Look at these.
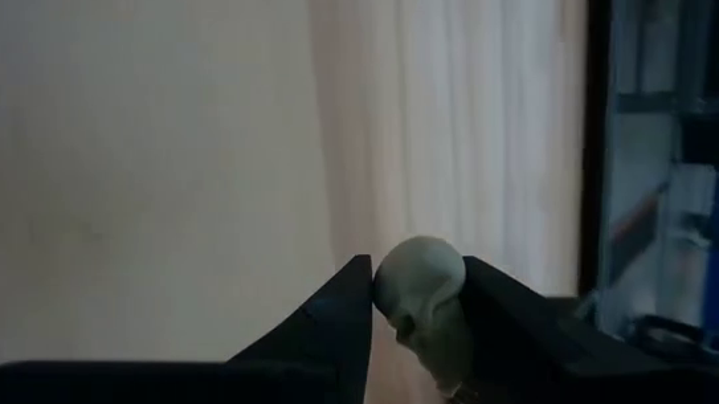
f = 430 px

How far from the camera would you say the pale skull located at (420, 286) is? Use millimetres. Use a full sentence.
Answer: In this image, the depth of the pale skull located at (420, 286) is roughly 93 mm.
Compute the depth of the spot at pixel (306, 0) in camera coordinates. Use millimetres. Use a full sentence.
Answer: From the viewpoint of this photo, the spot at pixel (306, 0) is 165 mm away.
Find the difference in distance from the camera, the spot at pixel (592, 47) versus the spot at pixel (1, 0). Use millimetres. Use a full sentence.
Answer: The camera's distance to the spot at pixel (592, 47) is greater than its distance to the spot at pixel (1, 0) by 245 mm.
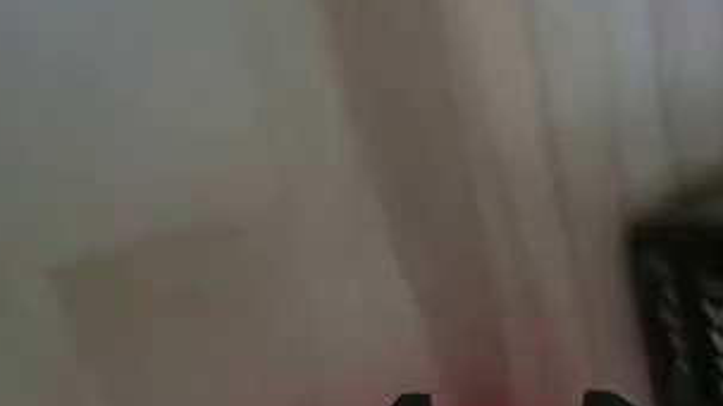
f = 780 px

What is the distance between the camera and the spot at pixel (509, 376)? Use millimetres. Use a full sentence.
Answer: The depth of the spot at pixel (509, 376) is 194 mm.
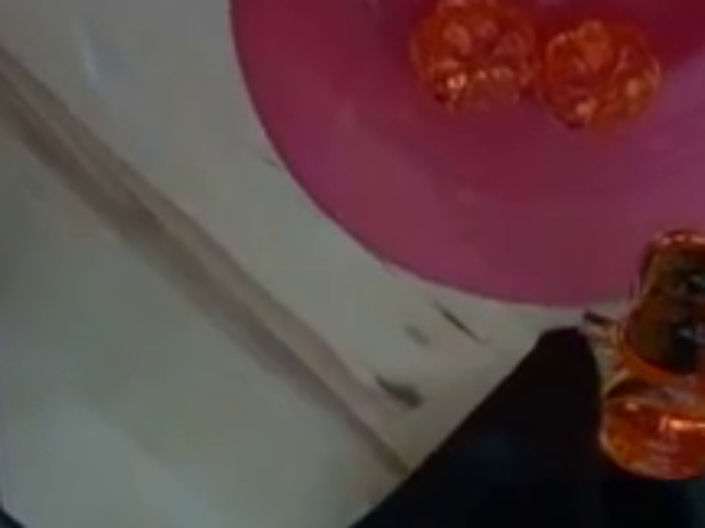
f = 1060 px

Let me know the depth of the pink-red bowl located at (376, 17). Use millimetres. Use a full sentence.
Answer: The photo places the pink-red bowl located at (376, 17) at a depth of 191 mm.
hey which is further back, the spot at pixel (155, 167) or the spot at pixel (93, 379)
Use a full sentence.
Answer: Of the spot at pixel (155, 167) and the spot at pixel (93, 379), the one sitting further away is the spot at pixel (93, 379).
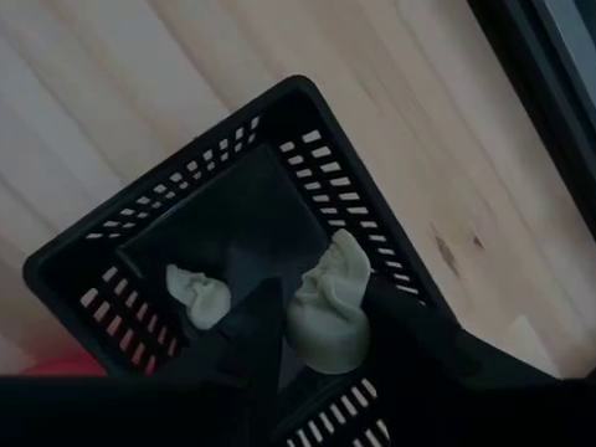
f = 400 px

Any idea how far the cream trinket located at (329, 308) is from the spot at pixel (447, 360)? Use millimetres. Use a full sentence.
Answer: The straight-line distance between the cream trinket located at (329, 308) and the spot at pixel (447, 360) is 35 mm.
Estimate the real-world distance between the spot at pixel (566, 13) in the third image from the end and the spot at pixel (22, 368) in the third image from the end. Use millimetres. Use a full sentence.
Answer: Measured in 3D, the distance from the spot at pixel (566, 13) in the third image from the end to the spot at pixel (22, 368) in the third image from the end is 144 mm.
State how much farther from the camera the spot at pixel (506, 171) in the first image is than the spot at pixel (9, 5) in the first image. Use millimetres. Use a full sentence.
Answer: From the camera, the spot at pixel (506, 171) in the first image is more distant than the spot at pixel (9, 5) in the first image by 178 mm.
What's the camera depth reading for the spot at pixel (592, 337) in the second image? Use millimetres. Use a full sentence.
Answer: The photo places the spot at pixel (592, 337) in the second image at a depth of 204 mm.
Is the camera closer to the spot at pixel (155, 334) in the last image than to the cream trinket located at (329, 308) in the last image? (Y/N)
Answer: N.
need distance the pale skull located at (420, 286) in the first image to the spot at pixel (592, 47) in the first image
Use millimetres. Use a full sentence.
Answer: The straight-line distance between the pale skull located at (420, 286) in the first image and the spot at pixel (592, 47) in the first image is 348 mm.
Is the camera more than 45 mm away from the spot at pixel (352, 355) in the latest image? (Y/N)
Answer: Y.
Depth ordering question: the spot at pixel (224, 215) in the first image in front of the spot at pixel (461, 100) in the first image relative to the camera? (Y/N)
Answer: Y.
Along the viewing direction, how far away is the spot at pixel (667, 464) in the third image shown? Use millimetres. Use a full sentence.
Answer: The distance between the lens and the spot at pixel (667, 464) in the third image shown is 92 mm.
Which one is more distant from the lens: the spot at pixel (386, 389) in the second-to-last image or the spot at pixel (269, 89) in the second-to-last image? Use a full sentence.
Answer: Of the spot at pixel (386, 389) in the second-to-last image and the spot at pixel (269, 89) in the second-to-last image, the one farther from the camera is the spot at pixel (386, 389) in the second-to-last image.
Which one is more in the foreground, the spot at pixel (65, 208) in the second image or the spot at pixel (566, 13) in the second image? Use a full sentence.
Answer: In the comparison between the spot at pixel (65, 208) in the second image and the spot at pixel (566, 13) in the second image, the closer to the camera is the spot at pixel (65, 208) in the second image.
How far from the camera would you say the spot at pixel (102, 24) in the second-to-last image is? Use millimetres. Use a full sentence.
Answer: The camera sees the spot at pixel (102, 24) in the second-to-last image at a depth of 194 mm.
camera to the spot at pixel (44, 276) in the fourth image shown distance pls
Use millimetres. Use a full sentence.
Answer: Along the camera's viewing axis, the spot at pixel (44, 276) in the fourth image shown is 120 mm out.
